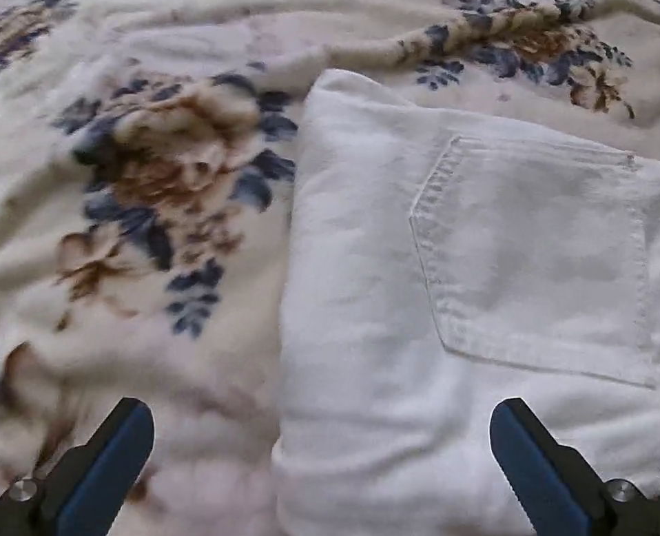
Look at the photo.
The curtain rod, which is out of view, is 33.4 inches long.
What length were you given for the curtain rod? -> The curtain rod is 33.4 inches long.
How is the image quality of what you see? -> Soft and slightly blurry, with muted light.
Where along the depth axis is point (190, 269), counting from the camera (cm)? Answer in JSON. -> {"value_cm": 18.9}
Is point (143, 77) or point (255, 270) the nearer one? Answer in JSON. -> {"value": "point (255, 270)"}
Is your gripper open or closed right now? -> My gripper is open, with its two fingers wide apart.
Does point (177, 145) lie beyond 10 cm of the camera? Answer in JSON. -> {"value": true}
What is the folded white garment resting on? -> It is resting on a cream fabric with a flower pattern.
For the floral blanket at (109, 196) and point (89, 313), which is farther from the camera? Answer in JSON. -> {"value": "floral blanket at (109, 196)"}
